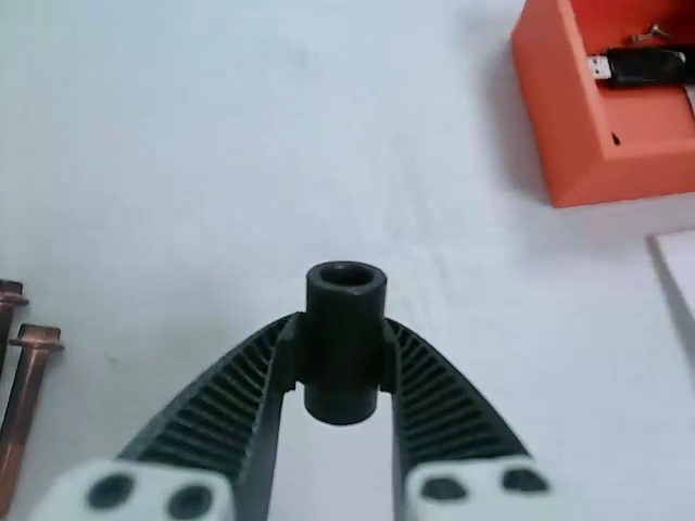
How far into the scene is the surface at <45, 18>, counting from the camera? Use a full sentence.
Seen from the camera, the surface at <45, 18> lies at a depth of 27.1 cm.

How far away from the viewer does the surface at <453, 25> sit? Use a full sentence.
The distance between the lens and the surface at <453, 25> is 27.2 cm.

Is it the surface at <485, 18> or the surface at <27, 330> that's farther from the camera? Use a full sentence.
Of the surface at <485, 18> and the surface at <27, 330>, the more remote from the camera is the surface at <485, 18>.

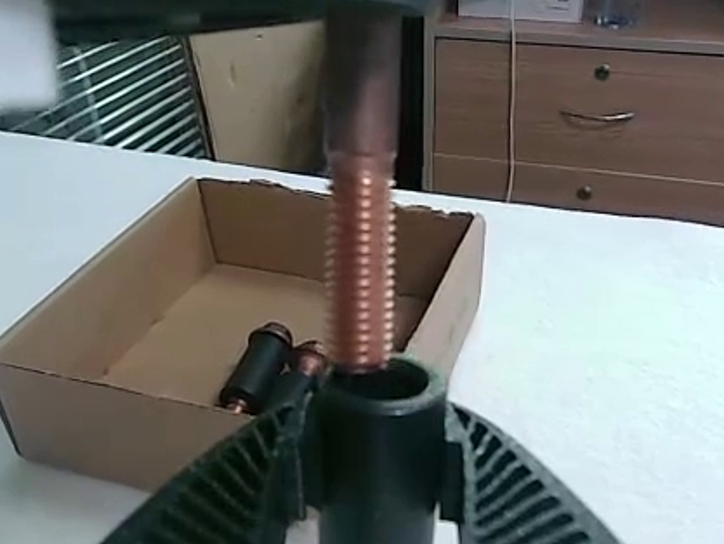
How far into the scene is the surface at <405, 285>, counting from the camera? Use a full sentence.
Seen from the camera, the surface at <405, 285> lies at a depth of 39.1 cm.

How far away from the viewer does the surface at <686, 32> sit? Use a full sentence.
The distance between the lens and the surface at <686, 32> is 152.6 cm.

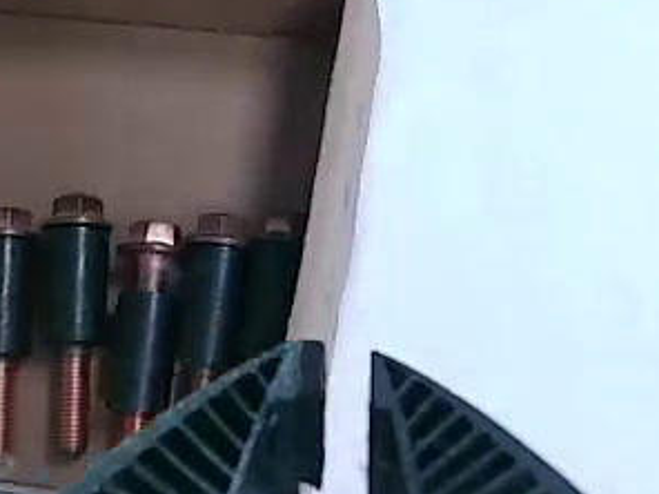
How far into the scene is the surface at <510, 254>, counting from the camera? Use a full sentence.
Seen from the camera, the surface at <510, 254> lies at a depth of 29.6 cm.

How far away from the viewer does the surface at <591, 10> sit? Use a full sentence.
The distance between the lens and the surface at <591, 10> is 31.1 cm.

